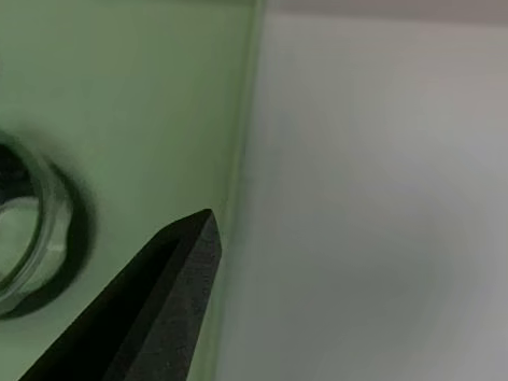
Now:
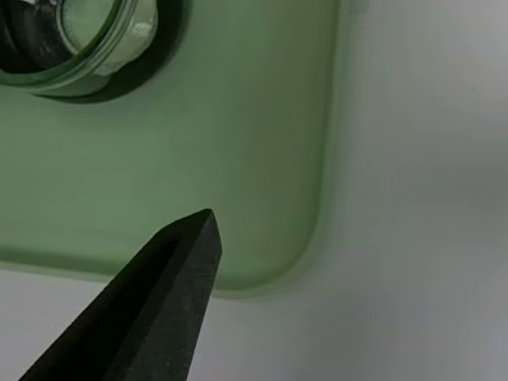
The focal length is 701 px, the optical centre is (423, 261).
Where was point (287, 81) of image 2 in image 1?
hidden
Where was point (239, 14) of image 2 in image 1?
[139, 242]
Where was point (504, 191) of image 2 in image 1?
out of view
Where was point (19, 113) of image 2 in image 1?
out of view
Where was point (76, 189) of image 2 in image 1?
out of view
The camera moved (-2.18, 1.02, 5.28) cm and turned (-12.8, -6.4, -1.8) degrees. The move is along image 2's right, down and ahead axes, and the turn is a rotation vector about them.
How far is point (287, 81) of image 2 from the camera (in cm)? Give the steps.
Same point in image 1: hidden, so can't triangulate
Estimated depth: about 26.0 cm
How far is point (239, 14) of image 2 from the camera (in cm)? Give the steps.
Same point in image 1: (139, 242)
Lens distortion: small
Without the rotation = (139, 242) rotated by (12.8, 6.4, 1.8) degrees = (222, 78)
Parallax in y = 78 - 14 = 64 px
Pixels from centre = 78 - 261 = -183 px
Depth = (focal length * move down - pixels from centre * move ahead) / parallax = (701 * 1.02 - (-183) * 5.28) / 64 = (715.02 - (-966.24)) / 64 = 1681.26 / 64 = 26.3 cm
